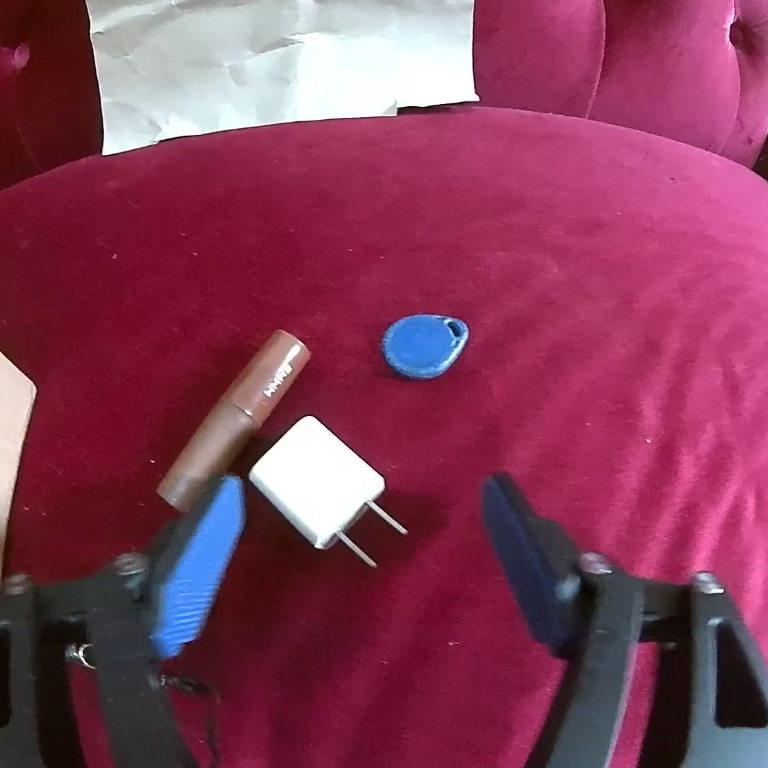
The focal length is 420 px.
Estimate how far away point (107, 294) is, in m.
0.187
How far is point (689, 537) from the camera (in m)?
0.118
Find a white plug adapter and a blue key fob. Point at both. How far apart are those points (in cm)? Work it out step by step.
White plug adapter: pixel (320, 484), depth ~ 11.5 cm
Blue key fob: pixel (423, 345), depth ~ 15.8 cm
Offset in the image plane ~ 5.4 cm
Depth offset = 15.8 - 11.5 = 4.3 cm
Distance = sqrt(offset in the image plane**2 + depth offset**2) = sqrt(5.4**2 + 4.3**2) = 6.9 cm
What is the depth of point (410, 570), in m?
0.123
